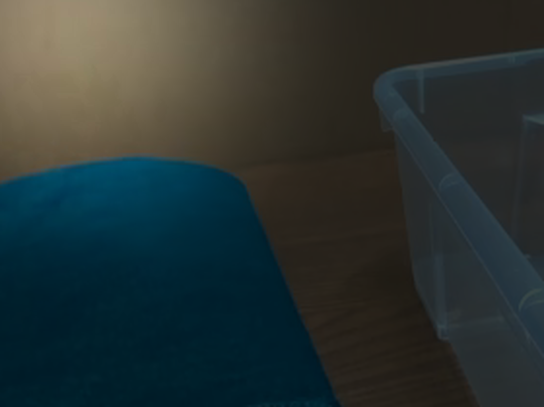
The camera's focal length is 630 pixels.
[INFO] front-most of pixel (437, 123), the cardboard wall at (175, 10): pixel (437, 123)
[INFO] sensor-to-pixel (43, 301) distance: 34 centimetres
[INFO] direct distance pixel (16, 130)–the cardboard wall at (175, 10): 19 centimetres
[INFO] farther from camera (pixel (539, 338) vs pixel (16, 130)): pixel (16, 130)
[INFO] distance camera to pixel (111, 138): 61 centimetres
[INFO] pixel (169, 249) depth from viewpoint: 37 centimetres
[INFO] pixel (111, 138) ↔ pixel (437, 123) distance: 34 centimetres
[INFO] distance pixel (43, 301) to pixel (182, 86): 30 centimetres
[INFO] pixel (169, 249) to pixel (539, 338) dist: 25 centimetres
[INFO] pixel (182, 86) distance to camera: 59 centimetres
